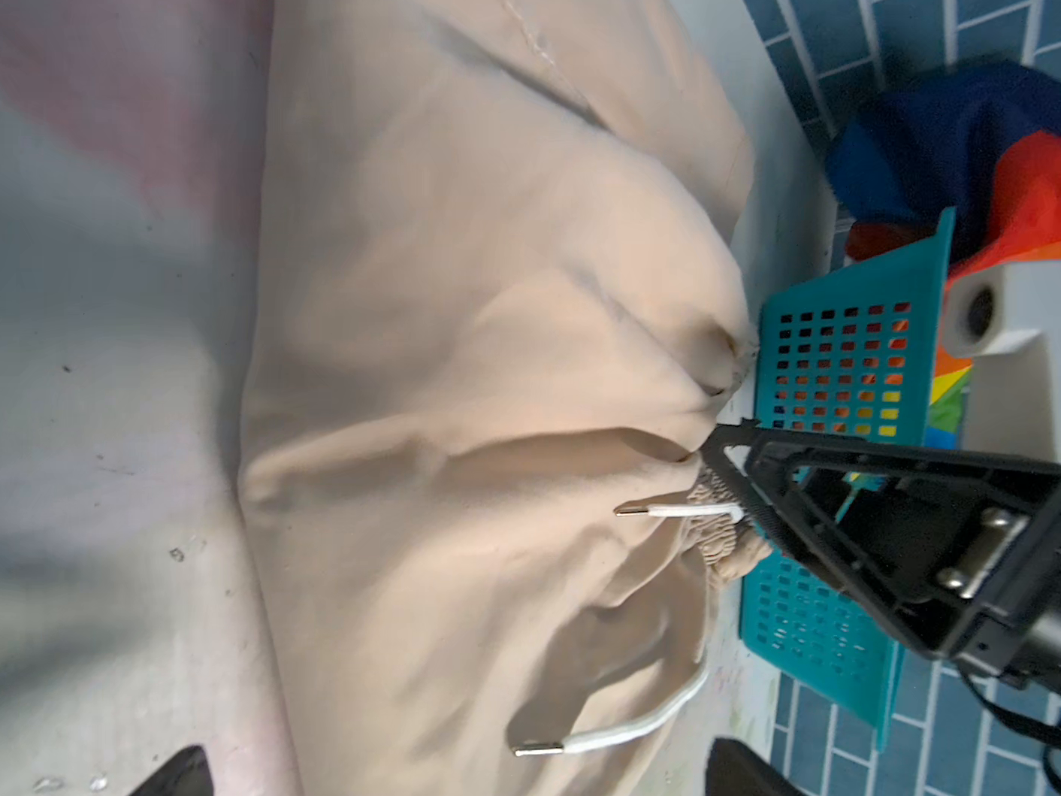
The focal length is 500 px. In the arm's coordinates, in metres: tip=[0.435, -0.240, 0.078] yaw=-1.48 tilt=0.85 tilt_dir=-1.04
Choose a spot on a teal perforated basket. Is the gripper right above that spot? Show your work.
Teal perforated basket: at (849, 328)
Going straight down, the gripper lands at: (329, 675)
Error right in the picture ≈ 0.395 m
Error up in the picture ≈ 0.105 m
Picture right, in the arm's axes = (cos(yaw), sin(yaw)) = (cos(-1.48), sin(-1.48)) = (0.091, -0.996)
Picture up, in the arm's axes = (-sin(yaw), cos(yaw)) = (0.996, 0.091)
Move = error right * picture right + error up * picture up = 0.395 * (0.091, -0.996) + 0.105 * (0.996, 0.091) = (0.141, -0.384) m
Target = tip + move = (0.435, -0.240) + (0.141, -0.384) = (0.576, -0.624) m
Distance to move = sqrt(0.141^2 + (-0.384)^2) = 0.409 m
Lined up (within 0.02 m)? 0.409 >= 0.02, so no
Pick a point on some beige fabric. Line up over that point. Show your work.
Beige fabric: at (503, 328)
Going straight down, the gripper lands at: (329, 675)
Error right in the picture ≈ 0.040 m
Error up in the picture ≈ 0.078 m
Picture right, in the arm's axes = (cos(yaw), sin(yaw)) = (cos(-1.48), sin(-1.48)) = (0.091, -0.996)
Picture up, in the arm's axes = (-sin(yaw), cos(yaw)) = (0.996, 0.091)
Move = error right * picture right + error up * picture up = 0.040 * (0.091, -0.996) + 0.078 * (0.996, 0.091) = (0.081, -0.033) m
Target = tip + move = (0.435, -0.240) + (0.081, -0.033) = (0.516, -0.273) m
Distance to move = sqrt(0.081^2 + (-0.033)^2) = 0.087 m
Lined up before the move (within 0.02 m)? 0.087 >= 0.02, so no
